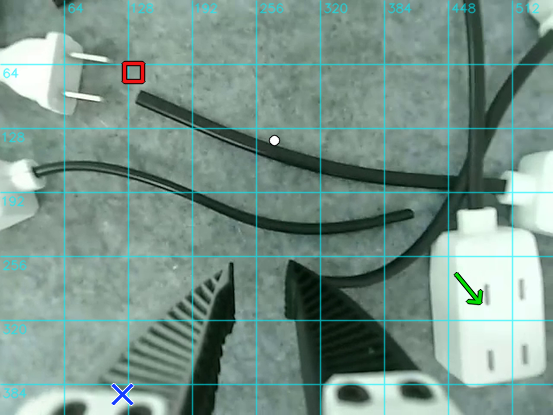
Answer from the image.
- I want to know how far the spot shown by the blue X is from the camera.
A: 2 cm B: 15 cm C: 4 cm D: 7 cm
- D
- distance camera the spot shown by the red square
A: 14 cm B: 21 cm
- A
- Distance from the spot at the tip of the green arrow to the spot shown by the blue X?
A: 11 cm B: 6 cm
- A
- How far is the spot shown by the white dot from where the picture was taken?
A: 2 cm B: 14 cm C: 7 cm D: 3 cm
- B
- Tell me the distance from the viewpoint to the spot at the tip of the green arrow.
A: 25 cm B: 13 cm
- B
